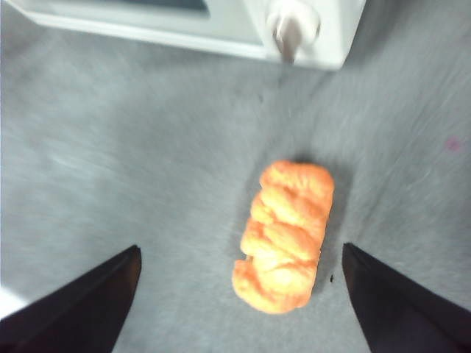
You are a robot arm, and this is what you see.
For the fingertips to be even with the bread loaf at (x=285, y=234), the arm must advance 92 millimeters.
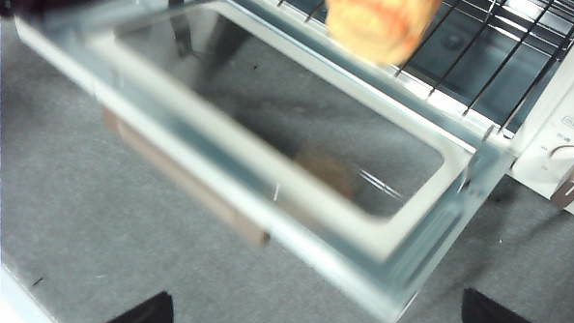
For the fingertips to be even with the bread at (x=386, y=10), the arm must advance 162 millimeters.
